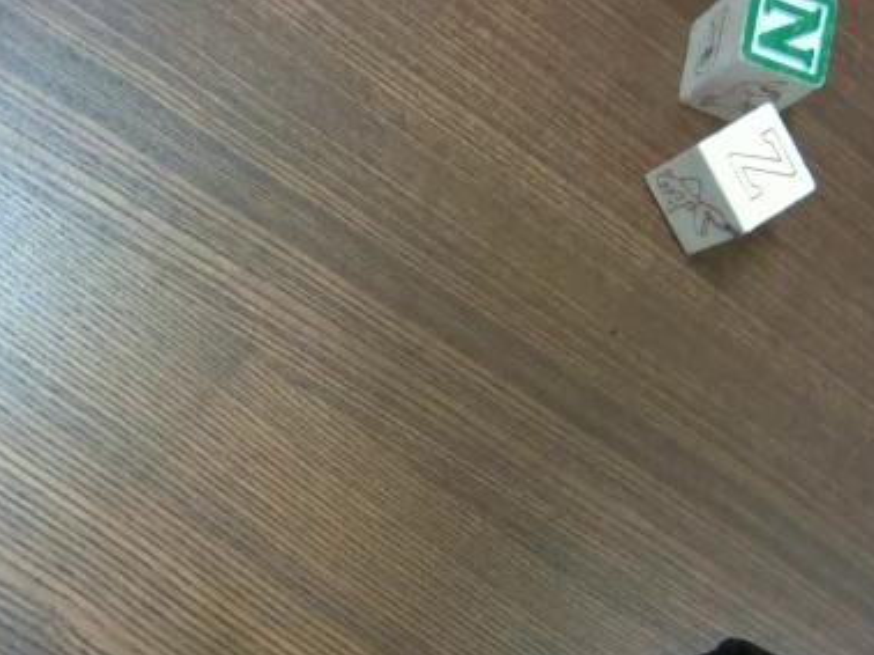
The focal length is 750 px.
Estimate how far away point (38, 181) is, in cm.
21.8
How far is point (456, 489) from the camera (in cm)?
23.6
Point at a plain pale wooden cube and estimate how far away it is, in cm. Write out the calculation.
Pixel: (738, 179)
Endpoints: (707, 140), (756, 226)
Size in the image = √((756 − 707)² + (226 − 140)²) = 99 px
Physical size ≈ 3.0 cm
Distance = focal length × physical size / size in the image = 750 × 3.0 / 99 = 22.7 cm
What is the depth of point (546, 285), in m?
0.24
